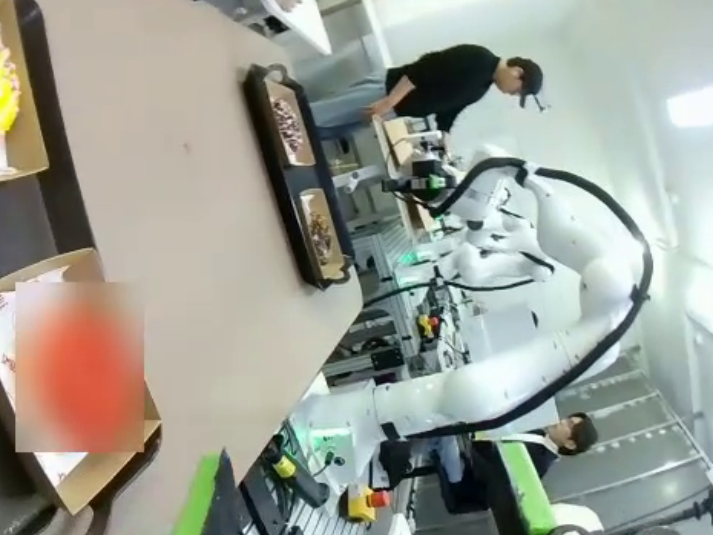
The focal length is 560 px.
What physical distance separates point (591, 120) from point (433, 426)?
4.133 metres

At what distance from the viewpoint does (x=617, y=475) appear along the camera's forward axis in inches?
137.98

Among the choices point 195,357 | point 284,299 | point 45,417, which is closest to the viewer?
point 45,417

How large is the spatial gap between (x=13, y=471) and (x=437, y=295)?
2.933 meters

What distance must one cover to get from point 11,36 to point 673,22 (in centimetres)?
309.7

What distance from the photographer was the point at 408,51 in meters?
4.313

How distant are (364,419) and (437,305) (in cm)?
206.8

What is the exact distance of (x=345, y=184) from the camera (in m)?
2.616

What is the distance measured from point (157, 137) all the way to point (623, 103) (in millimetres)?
3813

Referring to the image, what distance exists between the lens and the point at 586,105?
4.389m

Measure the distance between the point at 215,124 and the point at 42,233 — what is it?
0.385 m

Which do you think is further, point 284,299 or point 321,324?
point 321,324

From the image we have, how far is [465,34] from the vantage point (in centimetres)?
421.0

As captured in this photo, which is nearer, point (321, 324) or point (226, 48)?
point (226, 48)

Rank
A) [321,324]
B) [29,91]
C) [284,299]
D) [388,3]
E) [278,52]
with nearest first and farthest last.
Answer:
[29,91] < [284,299] < [321,324] < [278,52] < [388,3]

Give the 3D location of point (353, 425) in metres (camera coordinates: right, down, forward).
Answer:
(-0.008, 0.309, 1.060)

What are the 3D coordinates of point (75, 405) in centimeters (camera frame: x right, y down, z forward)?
(-18.2, 8.7, 32.1)

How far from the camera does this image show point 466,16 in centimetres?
404.2

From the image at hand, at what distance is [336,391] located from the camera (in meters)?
1.138

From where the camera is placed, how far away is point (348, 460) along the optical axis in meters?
1.082

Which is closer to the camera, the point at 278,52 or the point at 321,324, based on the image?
the point at 321,324

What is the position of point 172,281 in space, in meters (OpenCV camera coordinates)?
(-0.183, 0.013, 0.533)

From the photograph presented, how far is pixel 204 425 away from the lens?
0.516 meters
